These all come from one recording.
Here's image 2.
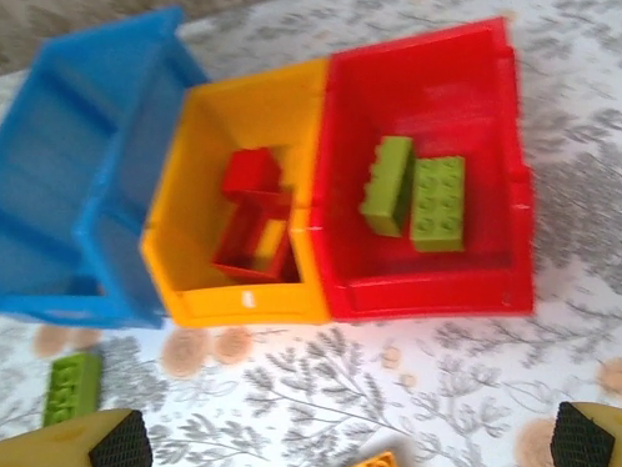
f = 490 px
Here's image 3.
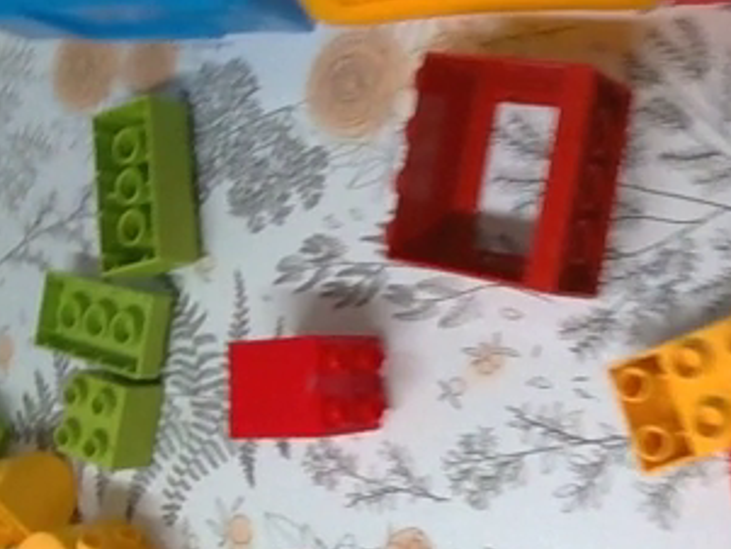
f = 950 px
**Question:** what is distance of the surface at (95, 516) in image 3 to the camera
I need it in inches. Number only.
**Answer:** 15.9

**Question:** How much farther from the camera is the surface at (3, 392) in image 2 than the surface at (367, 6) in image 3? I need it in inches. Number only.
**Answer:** 5.4

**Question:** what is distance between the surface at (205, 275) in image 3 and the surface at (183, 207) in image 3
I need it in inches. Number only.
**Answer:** 1.1

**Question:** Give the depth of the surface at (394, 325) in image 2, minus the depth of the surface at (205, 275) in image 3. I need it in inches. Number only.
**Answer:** -2.4

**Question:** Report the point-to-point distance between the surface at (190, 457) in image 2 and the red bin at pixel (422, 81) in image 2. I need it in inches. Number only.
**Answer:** 12.0

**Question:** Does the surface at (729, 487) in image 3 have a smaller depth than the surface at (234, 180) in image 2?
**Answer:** Yes.

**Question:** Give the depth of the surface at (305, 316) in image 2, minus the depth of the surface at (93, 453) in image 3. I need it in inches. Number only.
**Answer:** -2.4

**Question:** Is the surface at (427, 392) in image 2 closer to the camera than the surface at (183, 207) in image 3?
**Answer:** Yes.

